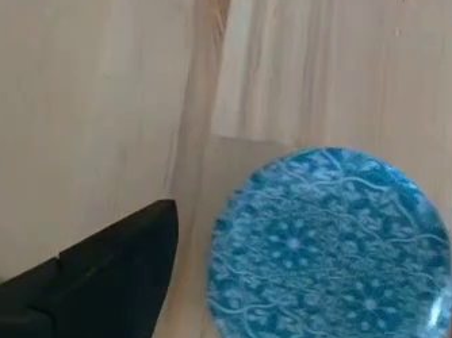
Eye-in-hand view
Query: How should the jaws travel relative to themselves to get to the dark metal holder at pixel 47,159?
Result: dark metal holder not found
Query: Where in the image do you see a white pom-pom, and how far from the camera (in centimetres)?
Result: not visible
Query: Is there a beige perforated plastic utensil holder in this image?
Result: no
Query: Find the blue patterned round holder. Give the pixel, then the depth in centimetres.
Result: 330,262, 9.9 centimetres
